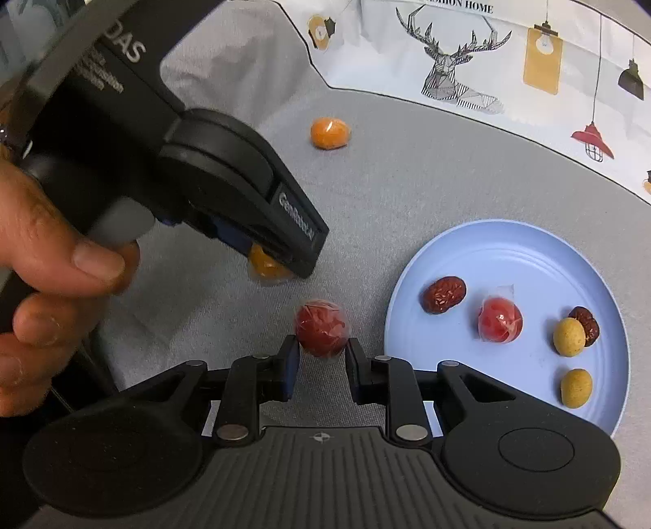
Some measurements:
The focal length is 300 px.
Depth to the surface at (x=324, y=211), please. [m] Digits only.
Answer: 0.265
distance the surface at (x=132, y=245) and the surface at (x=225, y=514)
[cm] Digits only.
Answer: 10.8
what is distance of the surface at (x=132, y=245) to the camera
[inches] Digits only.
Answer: 4.2
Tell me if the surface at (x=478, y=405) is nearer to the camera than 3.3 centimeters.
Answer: No.
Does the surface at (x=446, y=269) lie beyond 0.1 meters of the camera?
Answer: Yes.
